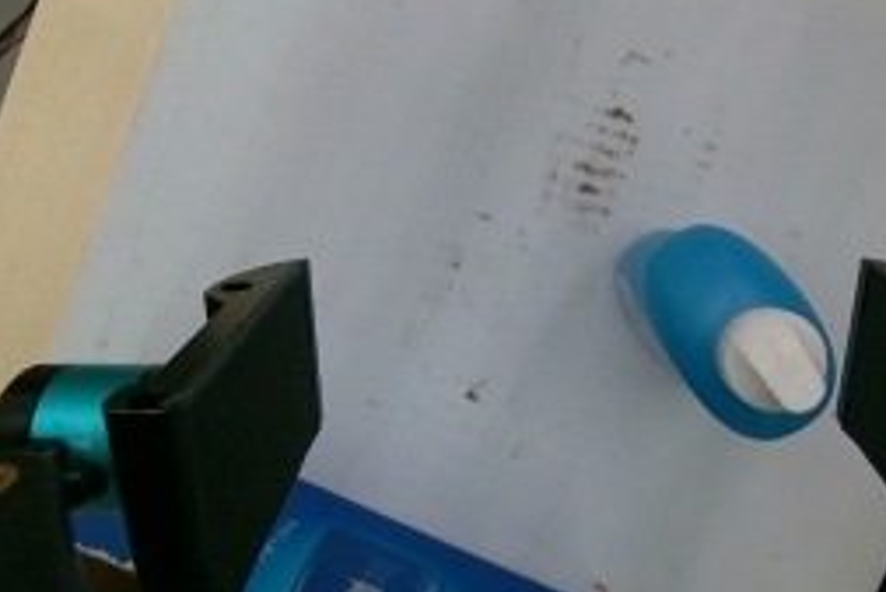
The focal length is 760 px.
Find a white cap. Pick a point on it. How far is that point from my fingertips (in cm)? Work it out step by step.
Where the fingertips would meet: at (579, 341), depth ≈ 11.4 cm
White cap: at (775, 359), depth ≈ 23.7 cm
Forward = object depth − fingertip depth = 23.7 − 11.4 = 12.3 cm
Right of the fingertips ≈ 7.2 cm
Down from the fingertips ≈ 1.4 cm
Distance = √(forward² + right² + down²) = √(12.3² + 7.2² + 1.4²) = 14.3 cm
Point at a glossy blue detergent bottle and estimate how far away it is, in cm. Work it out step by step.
Location: (719, 310)
Edge pixels: (679, 372), (784, 273)
Apparent span = √((784 − 679)² + (372 − 273)²) = 144 px
True span ≈ 5.0 cm
Depth = focal length × true span / apparent span = 760 × 5.0 / 144 = 26.4 cm
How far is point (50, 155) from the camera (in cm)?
46.8
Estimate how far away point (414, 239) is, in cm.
44.0
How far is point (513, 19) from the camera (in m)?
0.432
